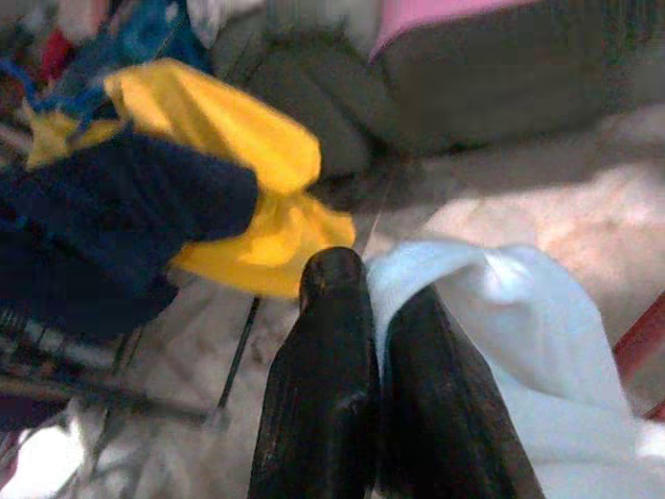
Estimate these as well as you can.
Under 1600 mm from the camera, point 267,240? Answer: Yes.
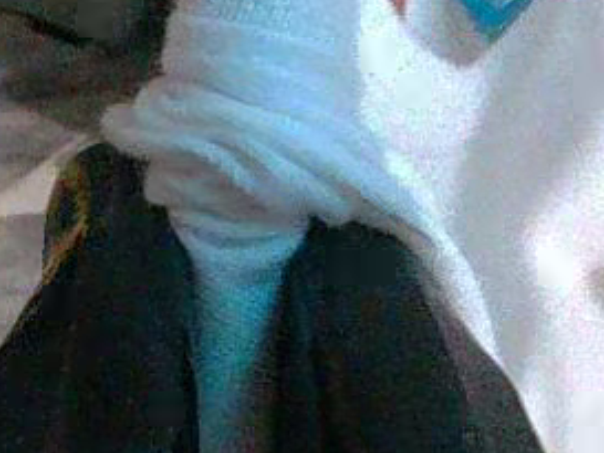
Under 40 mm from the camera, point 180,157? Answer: No.
